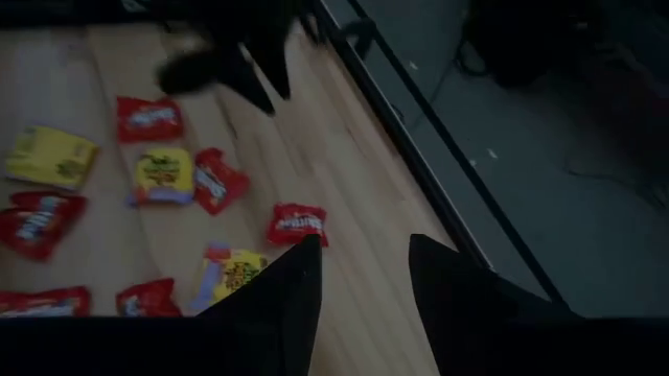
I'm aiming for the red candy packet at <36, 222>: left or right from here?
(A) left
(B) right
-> A
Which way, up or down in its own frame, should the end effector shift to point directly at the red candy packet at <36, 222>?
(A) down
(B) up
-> A
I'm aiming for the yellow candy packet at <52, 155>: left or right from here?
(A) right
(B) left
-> B
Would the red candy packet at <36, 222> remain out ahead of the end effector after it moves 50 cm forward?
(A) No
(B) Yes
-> A
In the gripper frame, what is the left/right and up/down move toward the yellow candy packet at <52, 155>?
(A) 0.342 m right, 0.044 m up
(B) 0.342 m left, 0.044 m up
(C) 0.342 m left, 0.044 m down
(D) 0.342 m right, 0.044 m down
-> C
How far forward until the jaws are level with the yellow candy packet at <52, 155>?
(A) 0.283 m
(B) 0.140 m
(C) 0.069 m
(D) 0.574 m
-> A
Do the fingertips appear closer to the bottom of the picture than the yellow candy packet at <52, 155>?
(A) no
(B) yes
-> B
